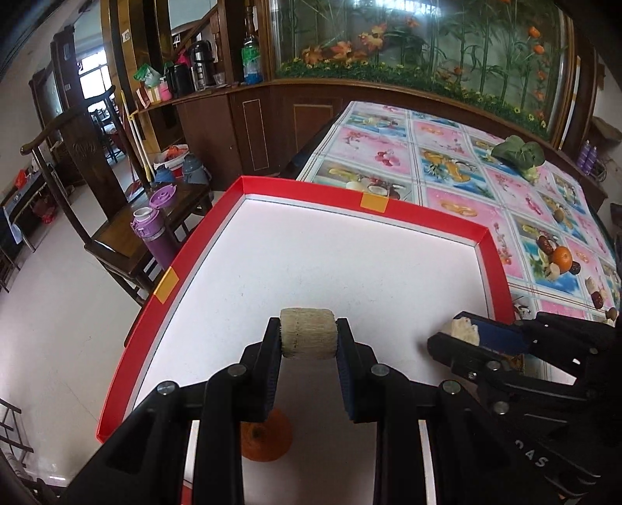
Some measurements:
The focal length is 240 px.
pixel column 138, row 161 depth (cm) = 73.0
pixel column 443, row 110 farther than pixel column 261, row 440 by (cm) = 79.7
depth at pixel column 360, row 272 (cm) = 18.0
